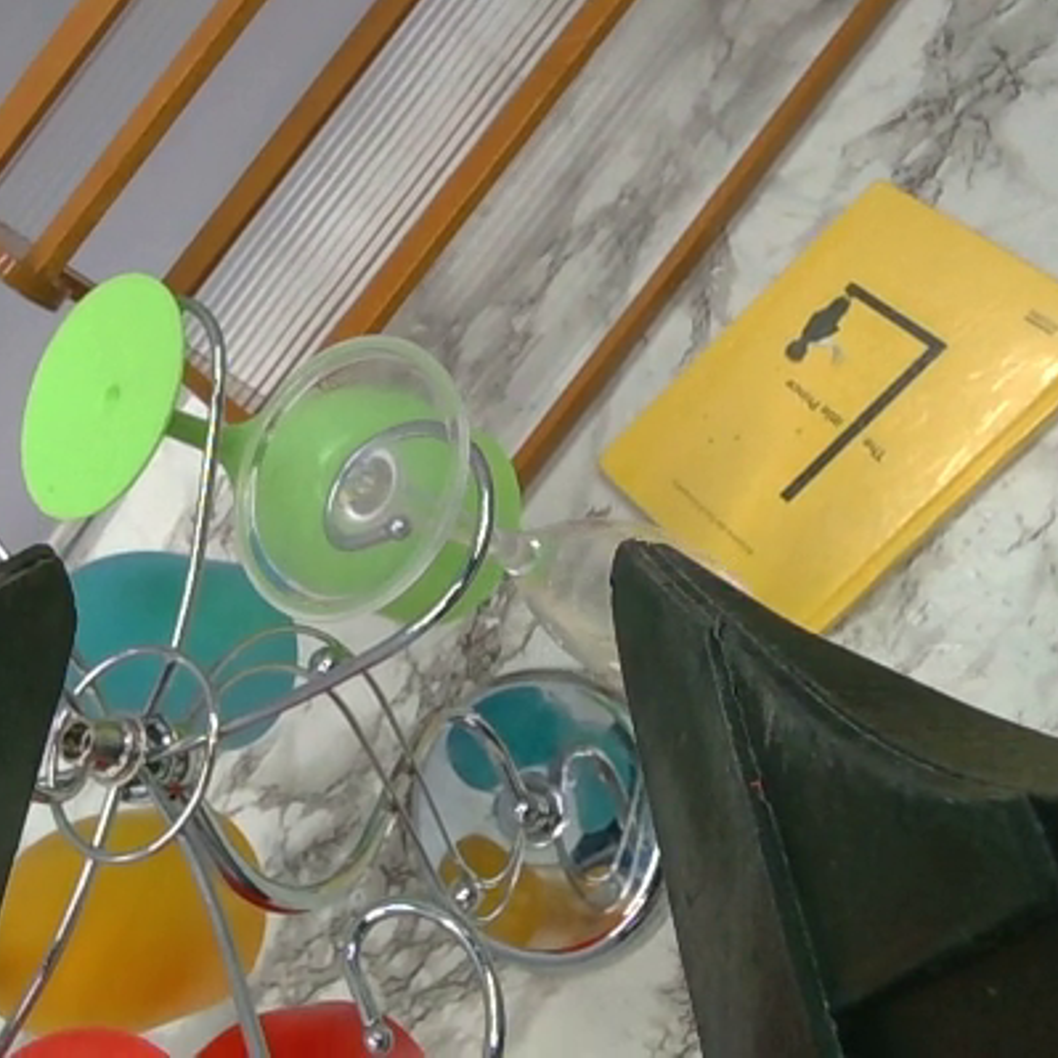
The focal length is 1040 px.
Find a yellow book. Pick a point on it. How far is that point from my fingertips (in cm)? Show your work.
Where the fingertips would meet: pixel (341, 565), depth ≈ 14.9 cm
Yellow book: pixel (908, 353), depth ≈ 51.4 cm
Forward = object depth − fingertip depth = 51.4 − 14.9 = 36.5 cm
Right of the fingertips ≈ 26.4 cm
Down from the fingertips ≈ -5.9 cm
Straight-line distance = √(forward² + right² + down²) = √(36.5² + 26.4² + (-5.9)²) = 45.4 cm
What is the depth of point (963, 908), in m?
0.061
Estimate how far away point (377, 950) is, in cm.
55.4
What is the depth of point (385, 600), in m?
0.225
